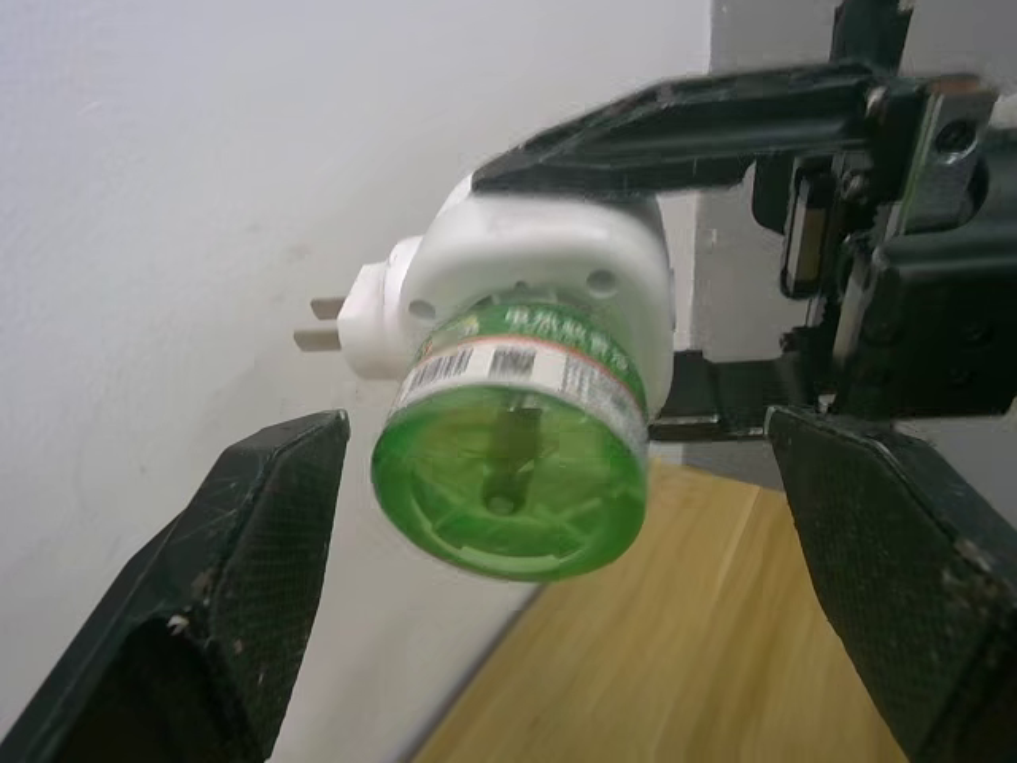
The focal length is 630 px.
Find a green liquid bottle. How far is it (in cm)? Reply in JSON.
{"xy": [510, 460], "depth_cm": 9.1}
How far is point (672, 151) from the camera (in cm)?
10.6
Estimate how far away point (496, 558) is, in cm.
10.2
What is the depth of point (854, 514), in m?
0.077
